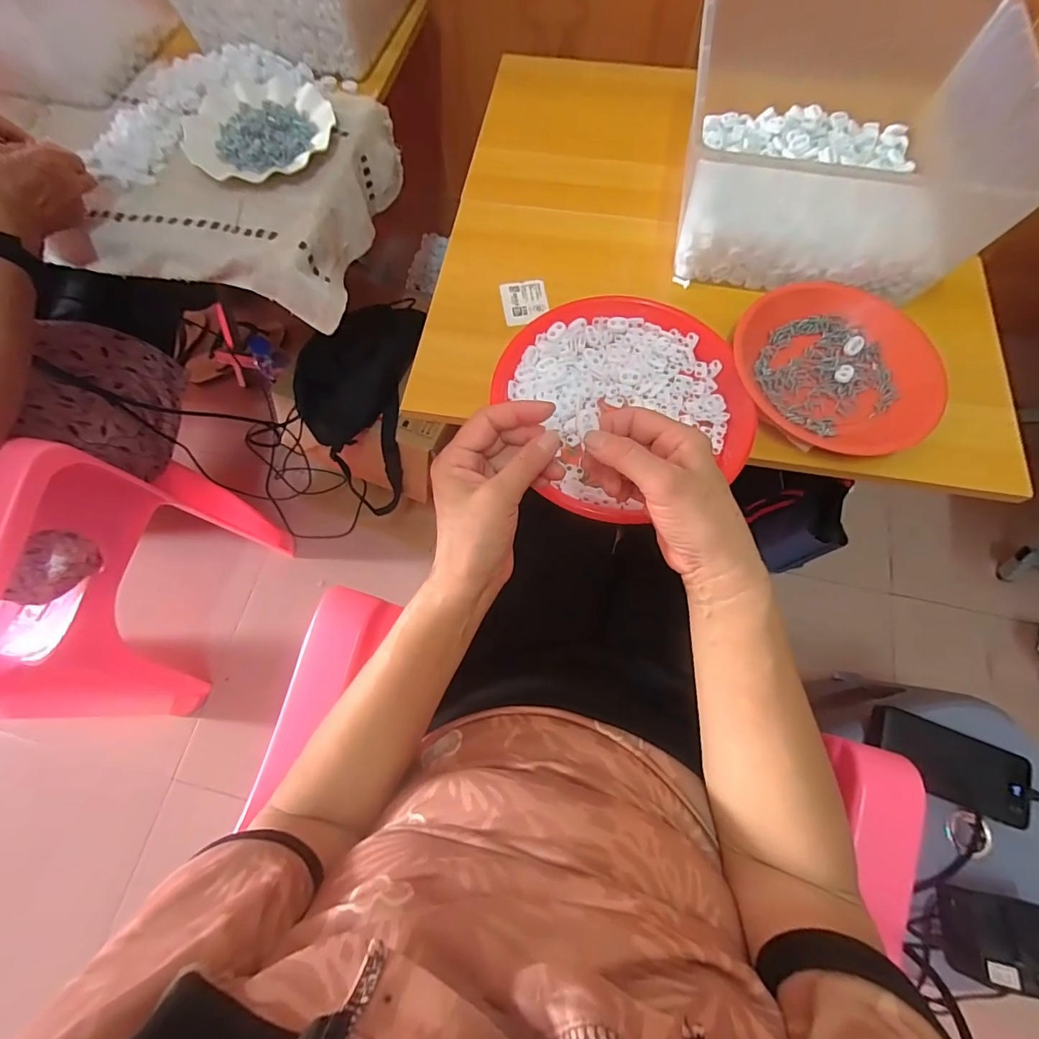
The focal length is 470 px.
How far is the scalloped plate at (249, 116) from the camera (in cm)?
59.6
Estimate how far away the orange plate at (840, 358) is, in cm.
46.8
